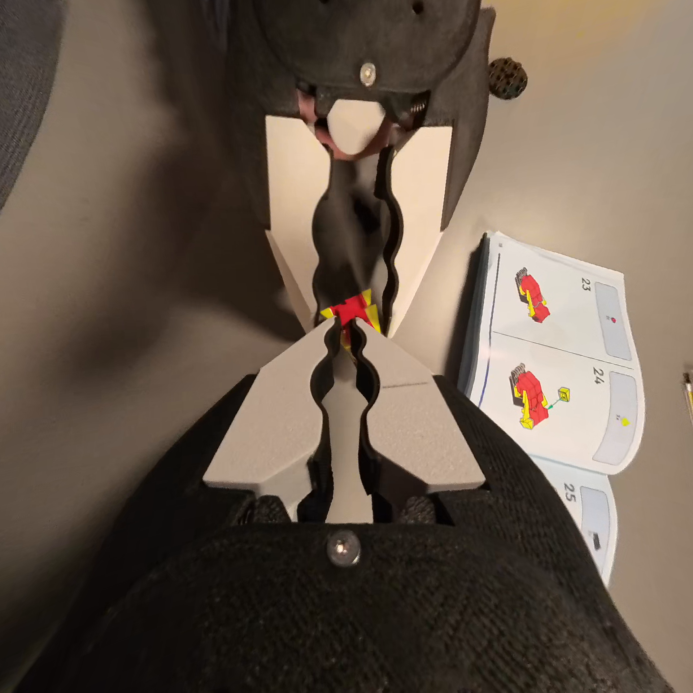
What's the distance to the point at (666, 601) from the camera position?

Approximately 17.0 centimeters.

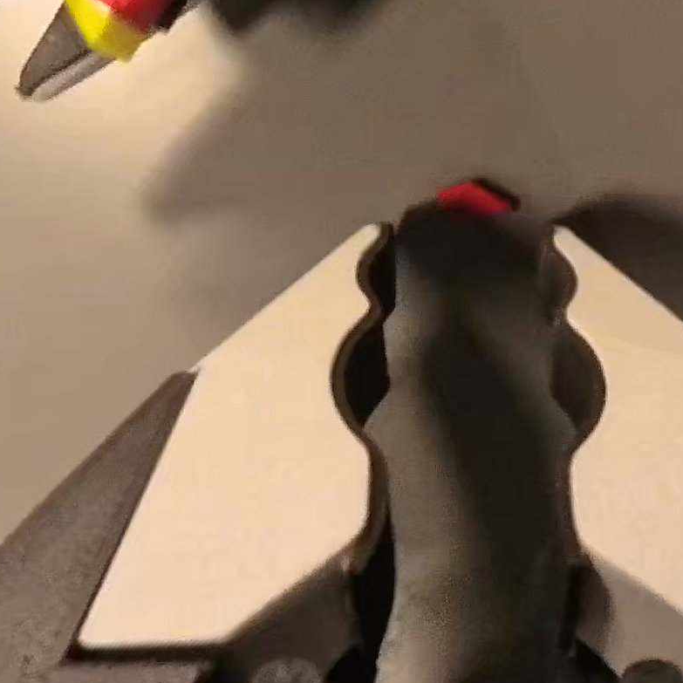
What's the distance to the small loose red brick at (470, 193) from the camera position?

Approximately 15.1 centimeters.

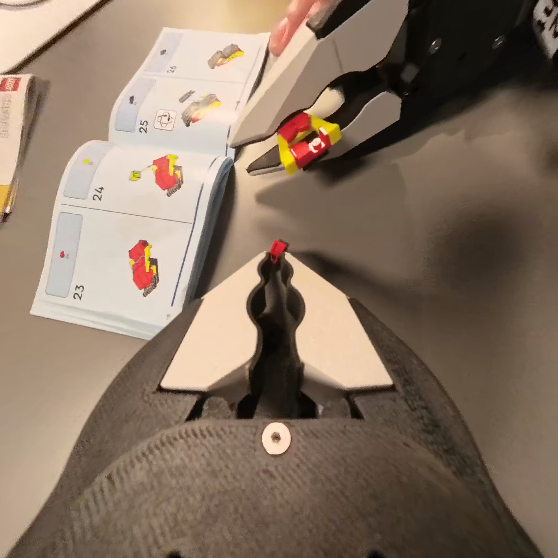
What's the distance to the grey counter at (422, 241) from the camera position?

Approximately 15.3 centimeters.

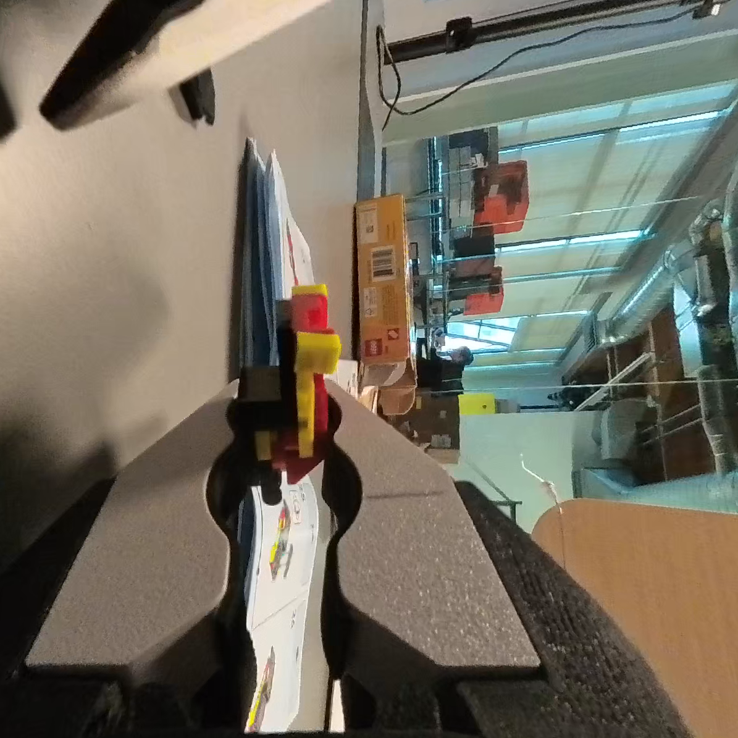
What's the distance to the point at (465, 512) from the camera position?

Approximately 9.0 centimeters.

